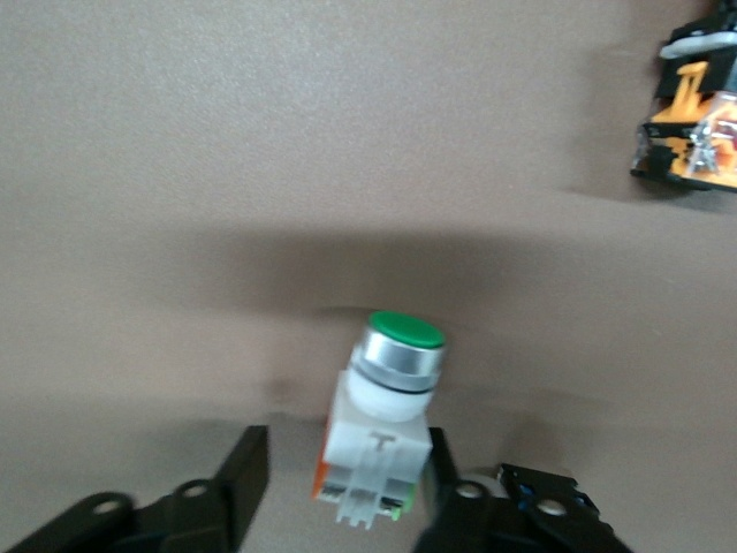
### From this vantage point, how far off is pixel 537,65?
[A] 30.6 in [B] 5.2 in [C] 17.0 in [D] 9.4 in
B

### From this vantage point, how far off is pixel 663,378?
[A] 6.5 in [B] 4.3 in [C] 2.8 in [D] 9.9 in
A

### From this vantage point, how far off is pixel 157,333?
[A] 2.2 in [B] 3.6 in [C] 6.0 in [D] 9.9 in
C

